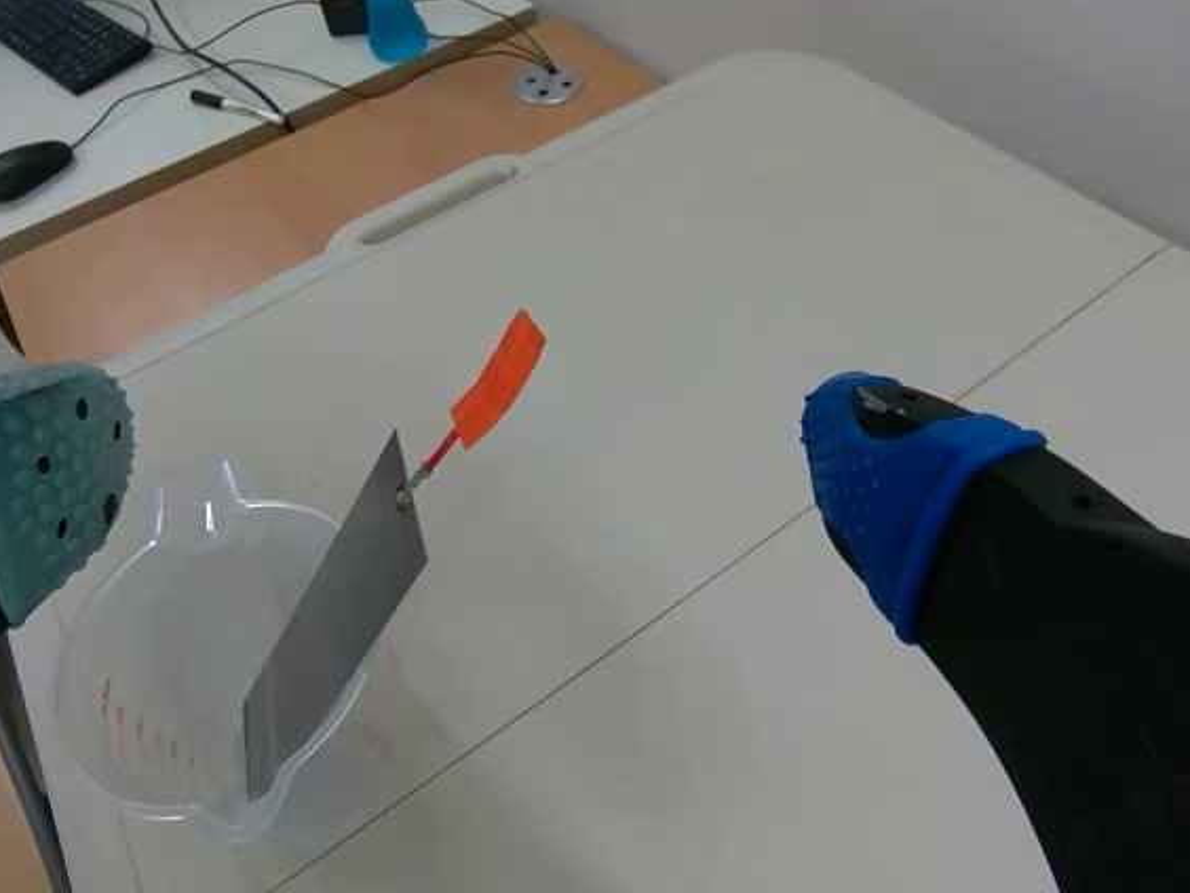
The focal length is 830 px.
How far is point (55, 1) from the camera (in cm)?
109.0
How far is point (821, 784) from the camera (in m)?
0.28
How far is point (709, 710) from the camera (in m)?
0.30
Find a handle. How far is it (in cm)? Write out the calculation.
Location: (439, 197)
Edge pixels: (330, 250), (522, 158)
Apparent size = √((522 - 330)² + (250 - 158)²) = 213 px
Actual size ≈ 12.8 cm
Depth = focal length × actual size / apparent size = 830 × 12.8 / 213 = 49.9 cm
